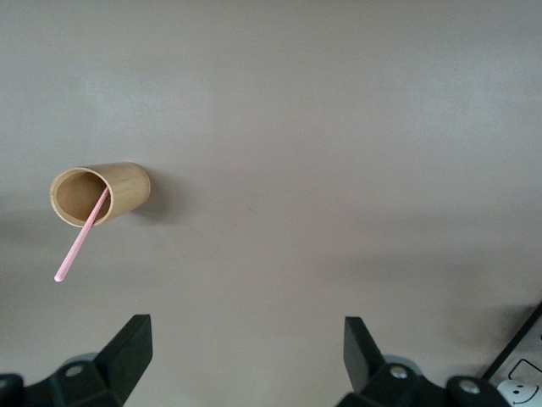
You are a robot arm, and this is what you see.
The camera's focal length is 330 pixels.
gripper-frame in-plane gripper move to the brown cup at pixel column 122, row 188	left: 19 centimeters and up: 5 centimeters
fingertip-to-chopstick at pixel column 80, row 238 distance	33 centimeters
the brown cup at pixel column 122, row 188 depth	45 centimeters
